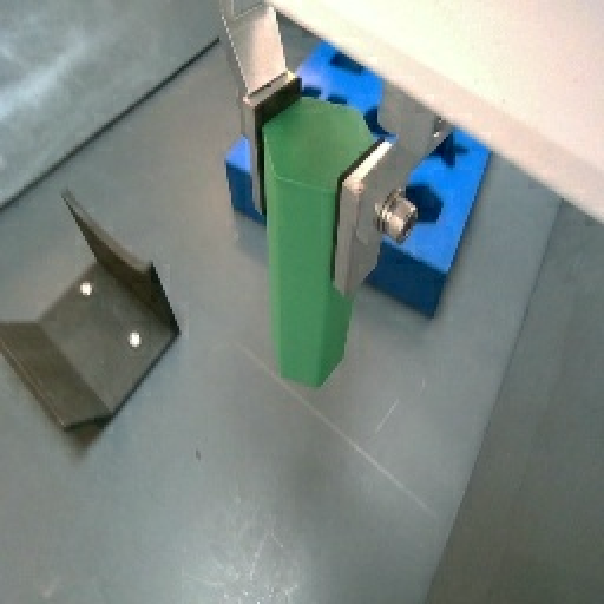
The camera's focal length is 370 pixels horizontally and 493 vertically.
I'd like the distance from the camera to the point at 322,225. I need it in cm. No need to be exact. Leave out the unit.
12
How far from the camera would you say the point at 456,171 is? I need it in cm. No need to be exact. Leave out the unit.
35
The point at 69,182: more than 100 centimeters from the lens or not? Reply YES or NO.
NO
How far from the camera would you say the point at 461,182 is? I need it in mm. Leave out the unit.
340
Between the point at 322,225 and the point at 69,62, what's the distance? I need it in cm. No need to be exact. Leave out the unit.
51
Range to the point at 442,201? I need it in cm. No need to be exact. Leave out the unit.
33
